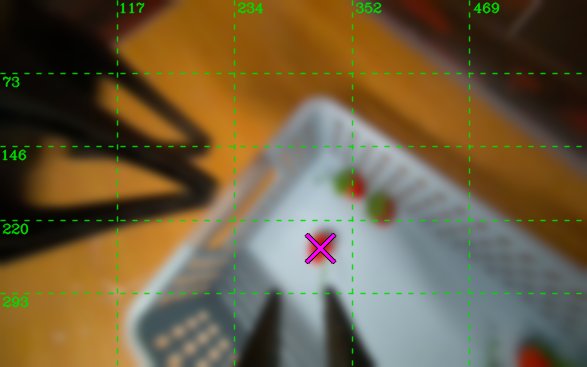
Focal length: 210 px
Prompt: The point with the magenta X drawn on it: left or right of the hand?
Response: right

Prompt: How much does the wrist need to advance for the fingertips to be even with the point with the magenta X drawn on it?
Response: 9.2 centimeters

